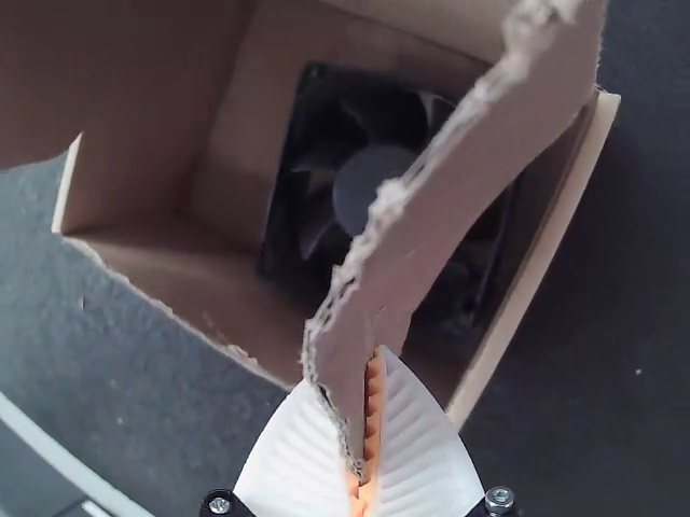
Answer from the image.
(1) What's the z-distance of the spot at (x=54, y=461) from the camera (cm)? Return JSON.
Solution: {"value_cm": 36.8}
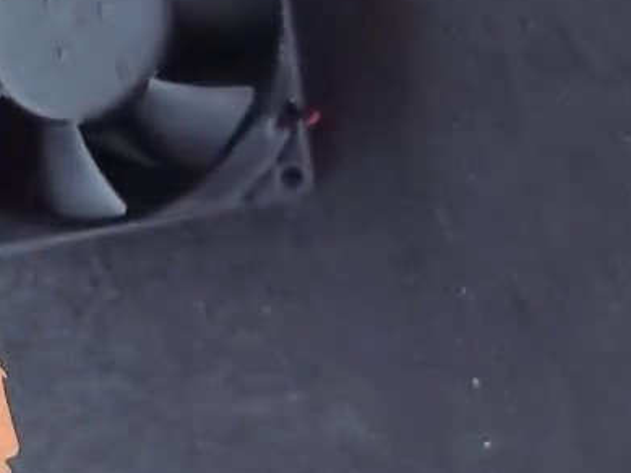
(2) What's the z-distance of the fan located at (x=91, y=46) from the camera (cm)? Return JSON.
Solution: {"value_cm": 18.5}
